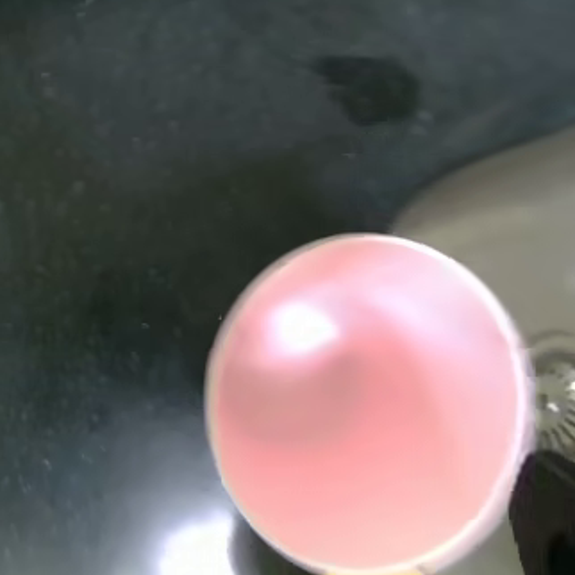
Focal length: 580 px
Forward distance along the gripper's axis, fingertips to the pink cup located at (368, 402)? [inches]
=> 1.9 in
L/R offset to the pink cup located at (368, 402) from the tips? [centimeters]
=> Right 3.6 cm
